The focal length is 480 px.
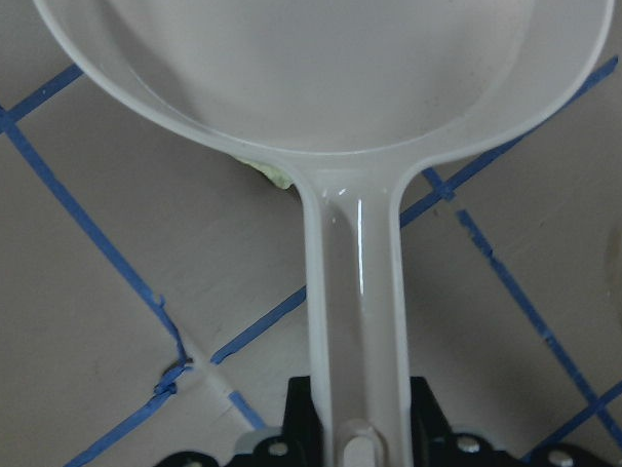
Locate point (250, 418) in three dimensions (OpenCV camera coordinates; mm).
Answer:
(-49, 150, 385)

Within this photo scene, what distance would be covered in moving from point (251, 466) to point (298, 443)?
1.2 centimetres

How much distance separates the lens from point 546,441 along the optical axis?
40.9 centimetres

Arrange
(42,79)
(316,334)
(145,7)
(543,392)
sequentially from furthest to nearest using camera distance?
(543,392), (42,79), (145,7), (316,334)

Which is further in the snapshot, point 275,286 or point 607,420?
point 607,420

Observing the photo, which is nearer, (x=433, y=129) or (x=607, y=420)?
(x=433, y=129)

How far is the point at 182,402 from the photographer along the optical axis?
1.245ft

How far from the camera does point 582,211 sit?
0.397 m

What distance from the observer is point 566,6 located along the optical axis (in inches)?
7.36

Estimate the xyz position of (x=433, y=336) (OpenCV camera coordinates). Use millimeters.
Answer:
(102, 85, 393)

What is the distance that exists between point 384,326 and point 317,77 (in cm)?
12.3

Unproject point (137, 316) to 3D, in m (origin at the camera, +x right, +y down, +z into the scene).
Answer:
(-0.135, 0.065, 0.372)

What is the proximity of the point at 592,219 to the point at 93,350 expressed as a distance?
42.0 cm

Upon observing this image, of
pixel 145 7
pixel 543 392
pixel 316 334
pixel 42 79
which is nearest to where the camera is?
pixel 316 334

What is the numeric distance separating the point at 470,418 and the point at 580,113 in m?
0.272

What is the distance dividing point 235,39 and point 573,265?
1.107 ft

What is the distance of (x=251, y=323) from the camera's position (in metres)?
0.380

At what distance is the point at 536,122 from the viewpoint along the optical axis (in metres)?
0.165

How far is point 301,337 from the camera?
15.10 inches

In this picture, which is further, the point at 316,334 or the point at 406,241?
the point at 406,241

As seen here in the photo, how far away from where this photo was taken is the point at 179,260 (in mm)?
371

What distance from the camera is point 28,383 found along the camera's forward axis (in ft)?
1.209

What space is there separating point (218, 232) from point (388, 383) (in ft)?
0.841
